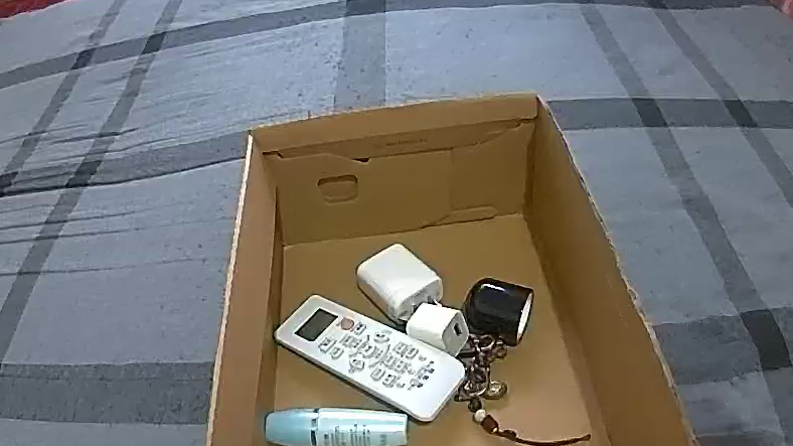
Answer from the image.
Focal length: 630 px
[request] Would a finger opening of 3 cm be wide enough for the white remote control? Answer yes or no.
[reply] No
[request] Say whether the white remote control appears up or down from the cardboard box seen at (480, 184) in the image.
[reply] Down
